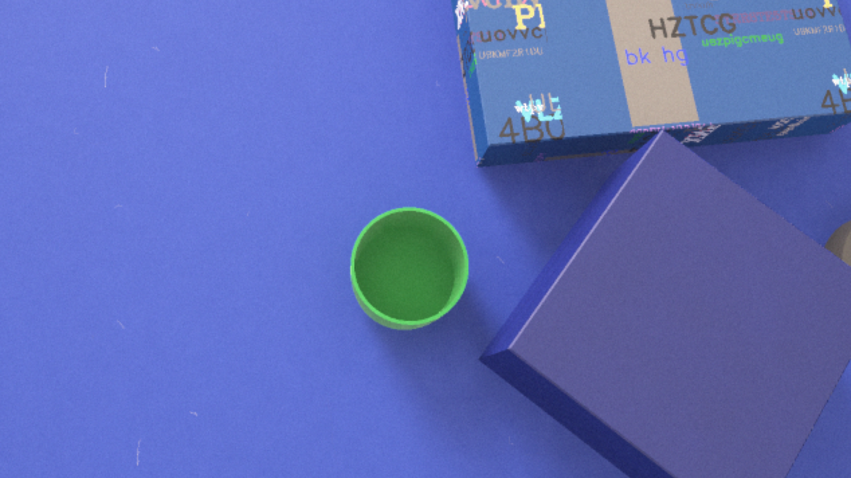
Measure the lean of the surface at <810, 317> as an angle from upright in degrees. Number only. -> 90
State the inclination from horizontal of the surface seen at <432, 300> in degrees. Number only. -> 0
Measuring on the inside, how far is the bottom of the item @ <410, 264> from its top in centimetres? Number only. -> 3.1
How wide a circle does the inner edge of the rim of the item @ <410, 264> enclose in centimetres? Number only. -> 5.1
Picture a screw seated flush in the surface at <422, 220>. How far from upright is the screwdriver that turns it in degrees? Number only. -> 89
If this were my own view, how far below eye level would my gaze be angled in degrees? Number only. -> 77
